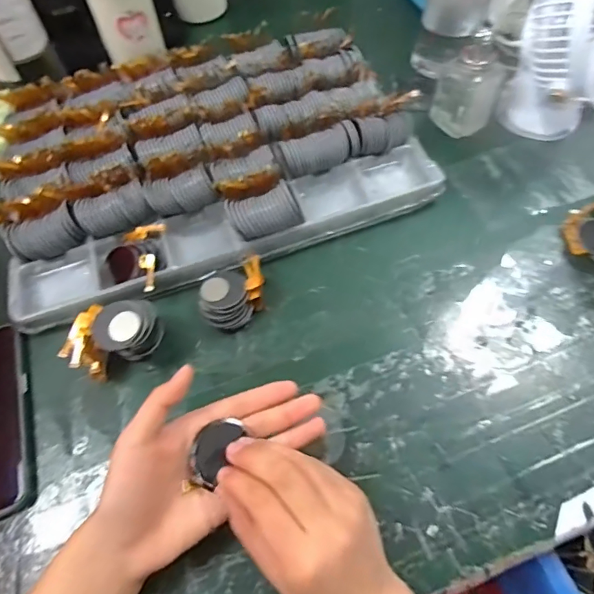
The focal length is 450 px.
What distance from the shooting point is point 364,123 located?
474mm

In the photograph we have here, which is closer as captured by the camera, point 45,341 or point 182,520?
point 182,520

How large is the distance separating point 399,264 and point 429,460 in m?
0.18

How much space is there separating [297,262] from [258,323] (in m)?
0.07

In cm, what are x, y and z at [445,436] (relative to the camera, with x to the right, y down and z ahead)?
(11.8, 10.7, 38.2)

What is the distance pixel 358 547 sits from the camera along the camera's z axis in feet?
0.97

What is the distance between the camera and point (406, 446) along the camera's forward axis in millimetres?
381

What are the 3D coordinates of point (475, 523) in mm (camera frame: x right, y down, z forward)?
(129, 160, 357)

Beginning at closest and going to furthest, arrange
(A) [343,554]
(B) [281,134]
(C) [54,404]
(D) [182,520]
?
(A) [343,554] < (D) [182,520] < (C) [54,404] < (B) [281,134]

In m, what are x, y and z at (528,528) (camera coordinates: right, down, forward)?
(0.166, 0.161, 0.353)

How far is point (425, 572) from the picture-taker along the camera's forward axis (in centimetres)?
34.6

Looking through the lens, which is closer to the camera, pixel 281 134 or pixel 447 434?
pixel 447 434

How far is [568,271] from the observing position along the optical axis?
0.45 meters

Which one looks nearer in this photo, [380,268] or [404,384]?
[404,384]

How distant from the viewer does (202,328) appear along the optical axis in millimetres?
425

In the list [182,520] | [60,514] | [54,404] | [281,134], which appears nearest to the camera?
[182,520]

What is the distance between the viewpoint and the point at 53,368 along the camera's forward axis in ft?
1.39

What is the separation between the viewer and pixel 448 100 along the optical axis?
52.6 centimetres

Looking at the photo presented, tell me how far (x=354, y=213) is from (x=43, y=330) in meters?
0.32

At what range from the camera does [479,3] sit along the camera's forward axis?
0.51m

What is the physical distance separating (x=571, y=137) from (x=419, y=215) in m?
0.24

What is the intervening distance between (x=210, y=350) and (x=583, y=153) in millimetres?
493

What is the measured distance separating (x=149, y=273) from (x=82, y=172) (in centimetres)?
15.2
